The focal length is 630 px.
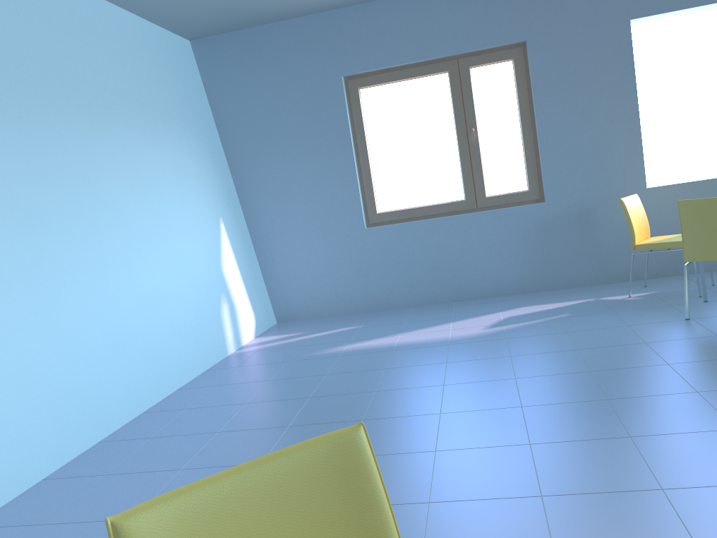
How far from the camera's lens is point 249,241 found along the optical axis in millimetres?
5409

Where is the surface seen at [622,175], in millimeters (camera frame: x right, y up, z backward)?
(2050, 725, -4855)

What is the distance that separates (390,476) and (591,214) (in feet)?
11.2

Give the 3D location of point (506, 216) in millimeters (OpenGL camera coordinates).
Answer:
(1194, 425, -5055)

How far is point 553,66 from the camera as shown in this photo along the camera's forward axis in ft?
15.8

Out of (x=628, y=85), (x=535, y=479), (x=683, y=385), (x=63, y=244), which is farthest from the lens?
(x=628, y=85)

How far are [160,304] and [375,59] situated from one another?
8.69ft

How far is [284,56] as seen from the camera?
518cm

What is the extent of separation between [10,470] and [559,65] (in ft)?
14.6

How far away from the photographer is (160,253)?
3.90 metres

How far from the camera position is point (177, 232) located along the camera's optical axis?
4.19m

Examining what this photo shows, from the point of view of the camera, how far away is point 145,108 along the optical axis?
4219 millimetres

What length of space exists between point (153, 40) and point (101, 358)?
2.57m

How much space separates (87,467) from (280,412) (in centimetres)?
90

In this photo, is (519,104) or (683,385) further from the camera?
(519,104)

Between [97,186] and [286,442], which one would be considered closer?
[286,442]

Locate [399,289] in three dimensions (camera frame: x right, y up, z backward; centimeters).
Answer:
(35, -17, -529)

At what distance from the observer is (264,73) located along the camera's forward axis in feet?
17.1

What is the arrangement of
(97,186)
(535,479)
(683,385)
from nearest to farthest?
(535,479) < (683,385) < (97,186)

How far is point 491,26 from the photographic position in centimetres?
487

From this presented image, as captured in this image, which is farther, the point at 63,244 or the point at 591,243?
the point at 591,243

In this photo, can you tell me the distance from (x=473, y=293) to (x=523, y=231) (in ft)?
2.11

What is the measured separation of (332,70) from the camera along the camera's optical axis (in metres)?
5.13
